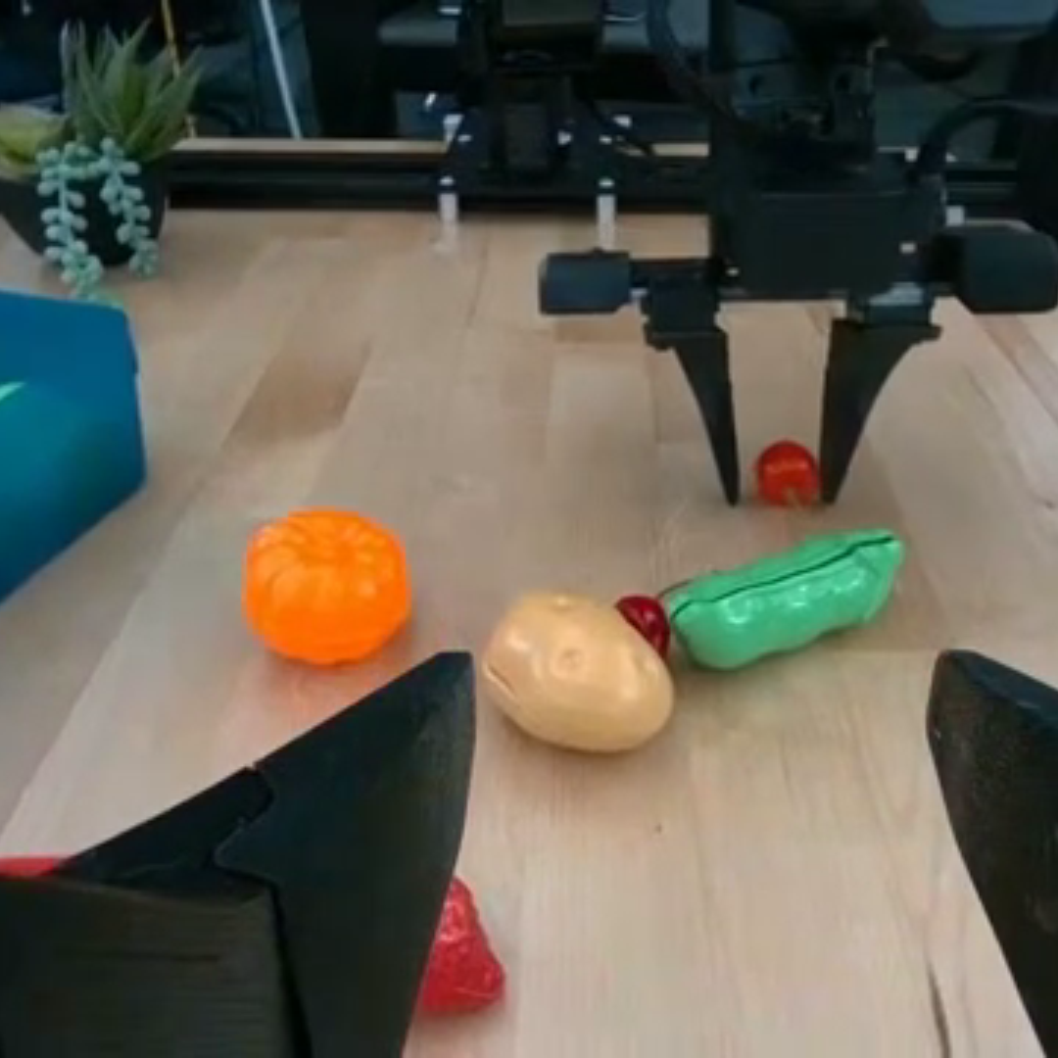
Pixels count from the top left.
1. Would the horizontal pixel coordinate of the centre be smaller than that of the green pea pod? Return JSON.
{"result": "yes"}
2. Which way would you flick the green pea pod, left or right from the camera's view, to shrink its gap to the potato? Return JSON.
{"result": "left"}
